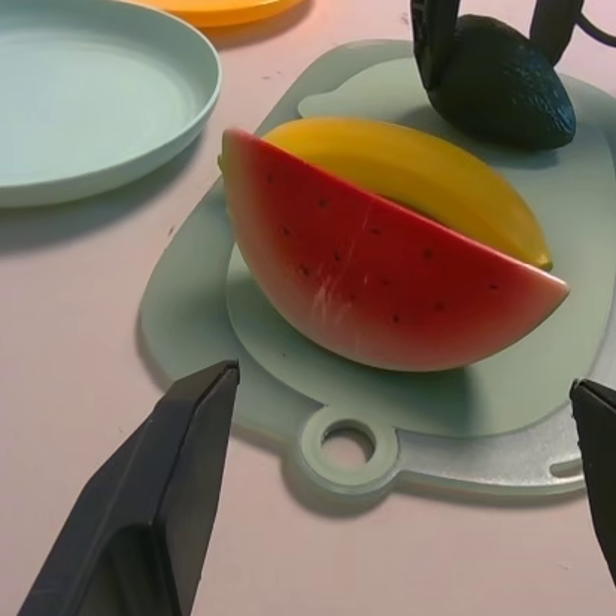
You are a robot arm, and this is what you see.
Question: With x counting up from the image's left edge, would assigning the yellow banana's x to the avocado by mistake give an x that is too small or too large?
Answer: too small

Question: Always grabbing the leftmost remaining item in view, which of the red watermelon wedge or the avocado gets picked second?
Answer: the avocado

Question: If the yellow banana were perfectly sharp in this shot, would any blur on the red watermelon wedge come from it being behind the focus or in front of the focus?
Answer: in front of the focus

Question: Which of the red watermelon wedge or the avocado would a ball rolled straight from the camera at constant speed take longer to hit, if aimed at each in turn?
Answer: the avocado

